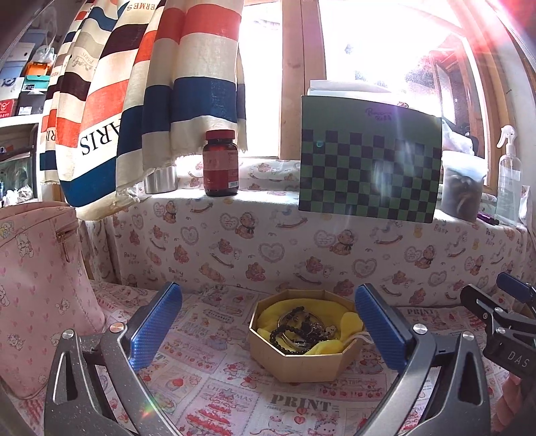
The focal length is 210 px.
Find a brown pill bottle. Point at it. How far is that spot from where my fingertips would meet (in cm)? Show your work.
Where the fingertips would meet: pixel (266, 277), depth ~ 13.1 cm
Brown pill bottle: pixel (220, 152), depth ~ 28.5 cm
Forward = object depth - fingertip depth = 28.5 - 13.1 = 15.4 cm
Right of the fingertips ~ -6.8 cm
Down from the fingertips ~ -14.1 cm
Straight-line distance = sqrt(forward**2 + right**2 + down**2) = sqrt(15.4**2 + (-6.8)**2 + (-14.1)**2) = 22.0 cm
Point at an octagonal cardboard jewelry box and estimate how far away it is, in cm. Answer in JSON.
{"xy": [319, 367], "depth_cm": 14.3}
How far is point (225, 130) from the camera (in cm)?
28.5
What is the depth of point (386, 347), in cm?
6.4
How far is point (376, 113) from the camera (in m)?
0.175
